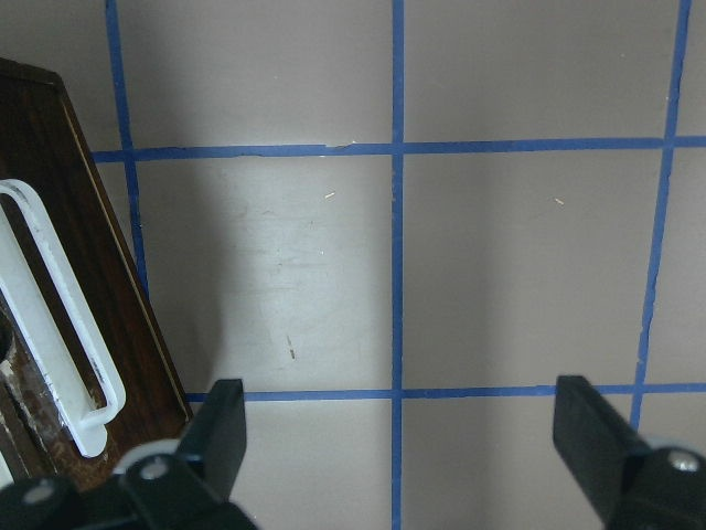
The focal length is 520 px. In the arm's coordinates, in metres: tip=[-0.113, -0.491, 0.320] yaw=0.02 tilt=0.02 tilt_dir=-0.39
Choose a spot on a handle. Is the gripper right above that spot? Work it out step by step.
Handle: at (84, 420)
Spot straight below the gripper: (376, 232)
Gap right in the image: about -0.193 m
Gap up in the image: about -0.092 m
Image right, in the arm's axes = (cos(yaw), sin(yaw)) = (cos(0.02), sin(0.02)) = (1.000, 0.020)
Image up, in the arm's axes = (-sin(yaw), cos(yaw)) = (-0.020, 1.000)
Move = gap right * image right + gap up * image up = -0.193 * (1.000, 0.020) + (-0.092) * (-0.020, 1.000) = (-0.191, -0.096) m
Target = tip + move = (-0.113, -0.491) + (-0.191, -0.096) = (-0.304, -0.587) m
Distance to move = sqrt((-0.191)^2 + (-0.096)^2) = 0.214 m
Lined up (within 0.02 m)? 0.214 >= 0.02, so no
